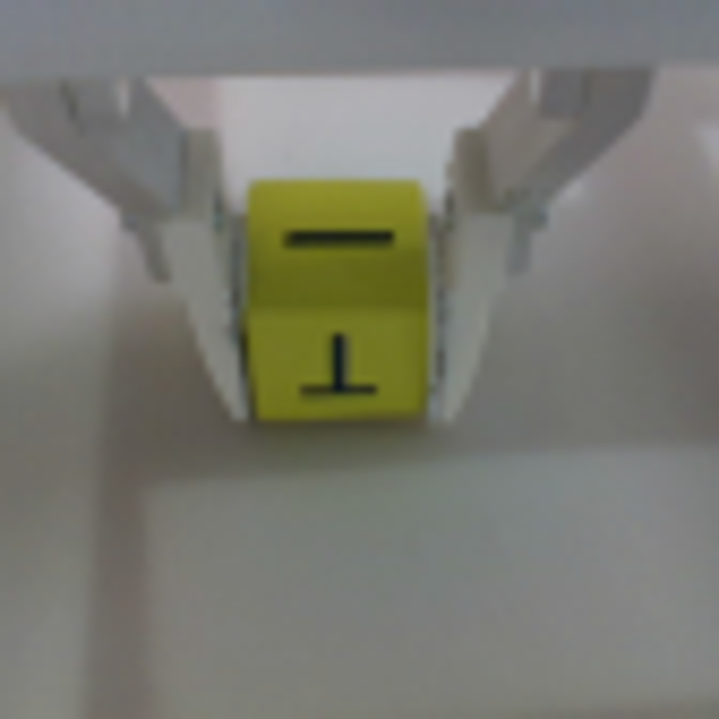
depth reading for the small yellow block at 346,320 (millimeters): 165
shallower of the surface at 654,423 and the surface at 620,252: surface at 654,423
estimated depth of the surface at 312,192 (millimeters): 174
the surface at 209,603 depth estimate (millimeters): 147
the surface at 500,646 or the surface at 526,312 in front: surface at 500,646
